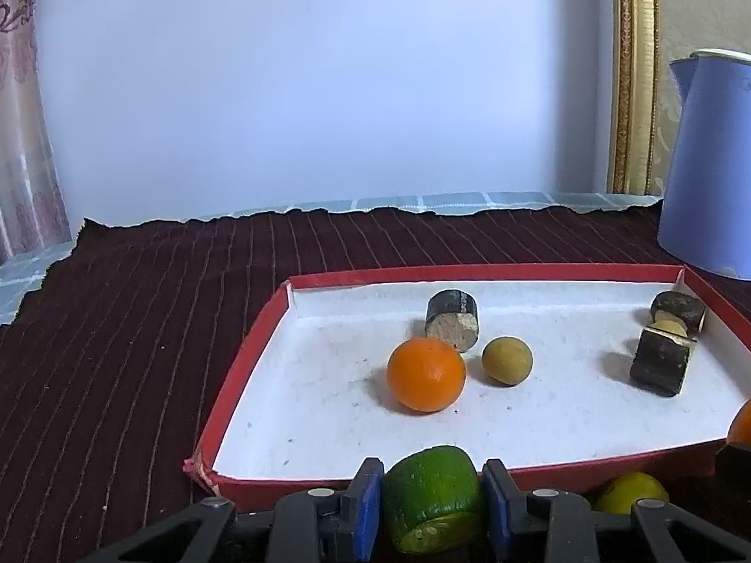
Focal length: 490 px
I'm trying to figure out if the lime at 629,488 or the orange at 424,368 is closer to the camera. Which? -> the lime
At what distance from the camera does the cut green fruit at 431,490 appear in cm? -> 12.9 cm
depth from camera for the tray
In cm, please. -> 27.3 cm
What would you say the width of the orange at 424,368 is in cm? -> 4.3 cm
